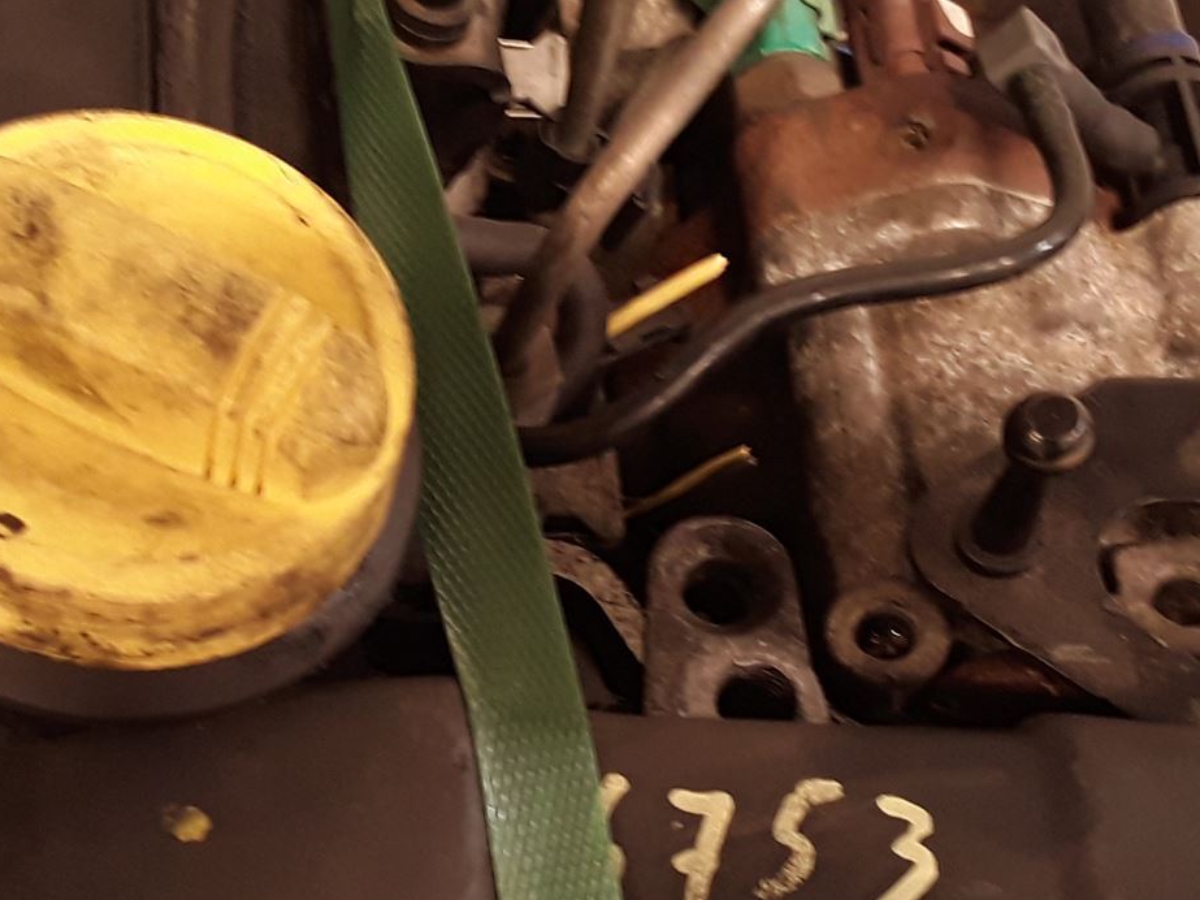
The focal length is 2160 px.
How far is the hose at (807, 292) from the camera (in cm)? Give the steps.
Opposite edges: (529, 462), (1056, 86)
Physical span: about 10.1 cm
Span in pixels = sqrt((1056 - 529)^2 + (462 - 86)^2) = 647 px
Depth = focal length * physical span / span in pixels = 2160 * 10.1 / 647 = 33.7 cm
